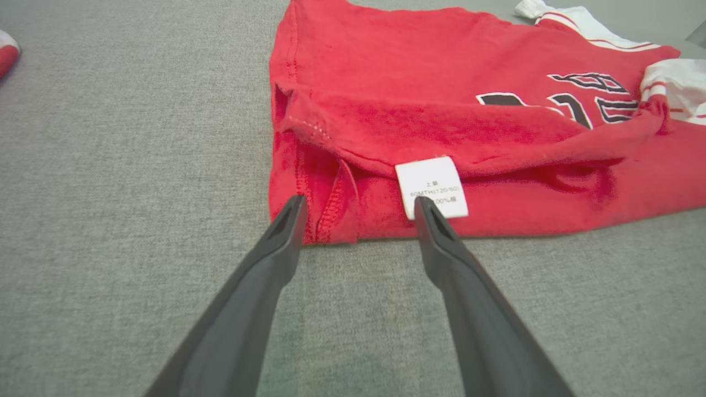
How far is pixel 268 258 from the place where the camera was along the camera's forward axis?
0.07 m

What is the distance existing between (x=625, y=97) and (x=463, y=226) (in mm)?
206

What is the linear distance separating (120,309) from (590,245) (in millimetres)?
222

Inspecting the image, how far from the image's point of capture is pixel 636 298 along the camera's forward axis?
128mm

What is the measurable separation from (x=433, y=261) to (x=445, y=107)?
0.09 m

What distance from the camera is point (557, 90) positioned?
0.653 feet

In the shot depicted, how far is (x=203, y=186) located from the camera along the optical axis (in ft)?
0.43

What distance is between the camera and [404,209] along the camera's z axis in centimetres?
12.5

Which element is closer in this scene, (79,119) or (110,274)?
(110,274)

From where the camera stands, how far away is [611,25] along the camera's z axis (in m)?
0.33

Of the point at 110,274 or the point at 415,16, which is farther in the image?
the point at 415,16

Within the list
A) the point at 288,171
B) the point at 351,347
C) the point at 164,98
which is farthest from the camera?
the point at 164,98

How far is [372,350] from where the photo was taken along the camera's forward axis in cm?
10.6

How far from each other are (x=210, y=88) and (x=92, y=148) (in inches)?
2.78

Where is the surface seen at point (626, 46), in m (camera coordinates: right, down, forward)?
(0.287, -0.149, 0.265)

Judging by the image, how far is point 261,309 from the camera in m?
0.07

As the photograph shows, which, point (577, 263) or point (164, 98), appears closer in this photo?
point (577, 263)

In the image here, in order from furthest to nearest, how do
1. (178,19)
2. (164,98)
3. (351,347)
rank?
(178,19) > (164,98) > (351,347)

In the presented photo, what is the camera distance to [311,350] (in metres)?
0.10

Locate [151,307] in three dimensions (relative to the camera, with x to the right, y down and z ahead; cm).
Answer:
(-8.0, 4.7, 10.4)

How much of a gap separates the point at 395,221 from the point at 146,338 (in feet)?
0.36

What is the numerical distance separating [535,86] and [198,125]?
0.24 m

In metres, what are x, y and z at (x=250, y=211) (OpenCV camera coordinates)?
(-0.048, 0.011, 0.128)
